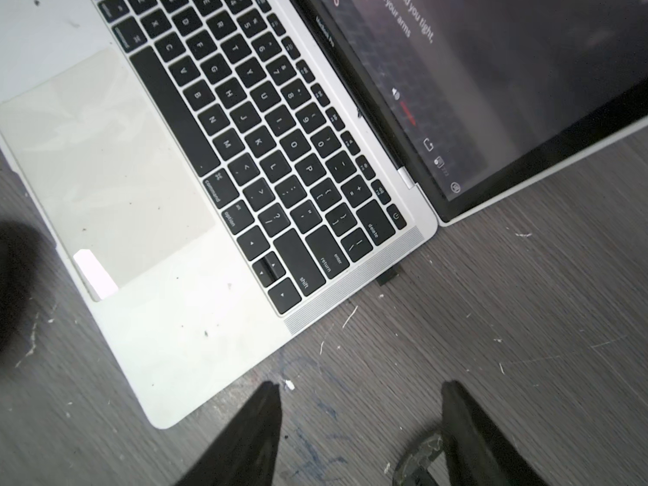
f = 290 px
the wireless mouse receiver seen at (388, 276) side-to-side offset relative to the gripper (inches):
right by 0.5
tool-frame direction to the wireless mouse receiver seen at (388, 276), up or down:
down
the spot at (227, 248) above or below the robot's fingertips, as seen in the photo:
above
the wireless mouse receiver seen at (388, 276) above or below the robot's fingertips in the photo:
above
